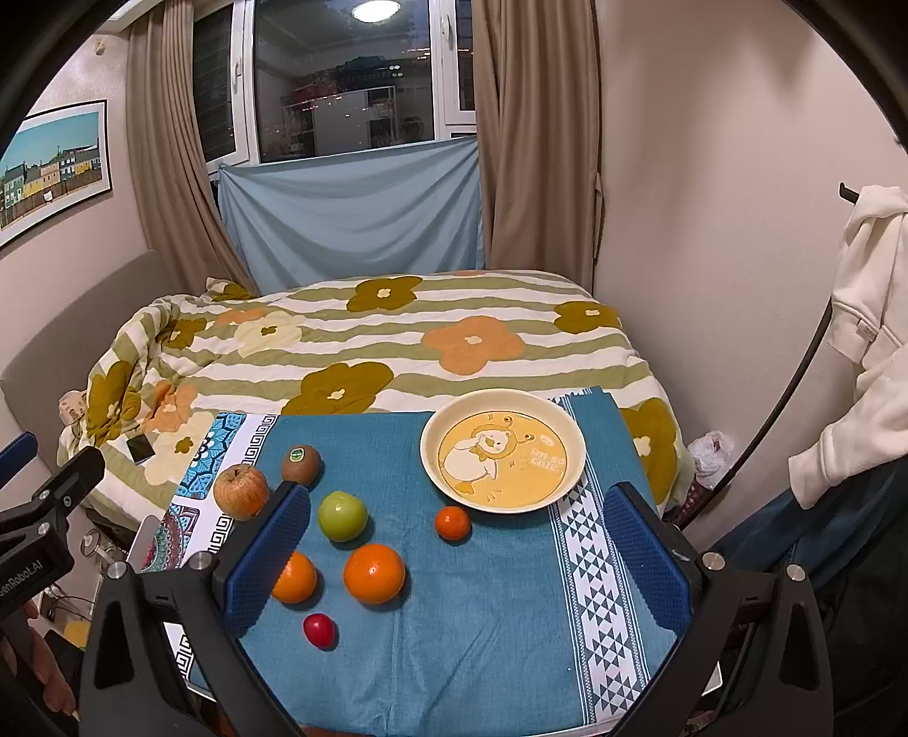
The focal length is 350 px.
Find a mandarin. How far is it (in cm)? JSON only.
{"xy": [453, 523], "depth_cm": 33.9}
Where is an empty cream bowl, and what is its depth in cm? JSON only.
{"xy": [449, 465], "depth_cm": 42.7}
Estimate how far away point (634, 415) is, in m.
0.71
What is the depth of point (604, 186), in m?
1.21
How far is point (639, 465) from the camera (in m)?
0.40
